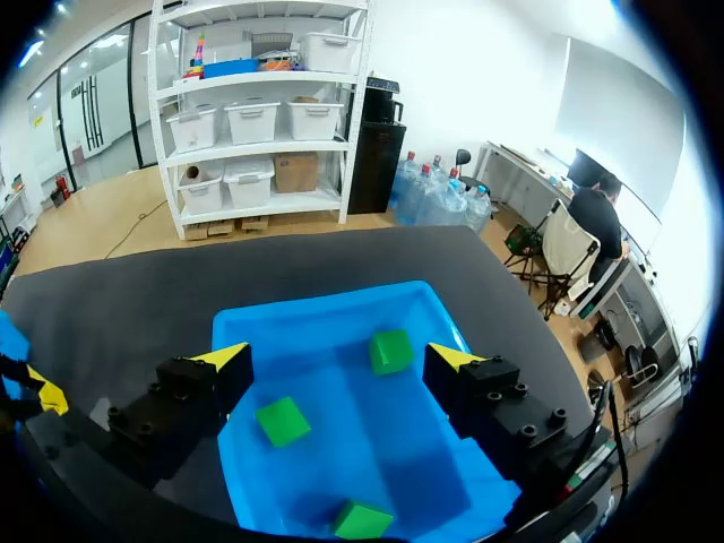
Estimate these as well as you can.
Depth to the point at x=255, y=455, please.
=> 5.0 inches
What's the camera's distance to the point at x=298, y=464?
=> 5.2 inches
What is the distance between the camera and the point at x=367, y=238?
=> 13.7 inches
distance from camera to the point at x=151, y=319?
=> 7.8 inches
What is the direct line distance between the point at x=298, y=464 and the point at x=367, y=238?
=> 11.7 inches
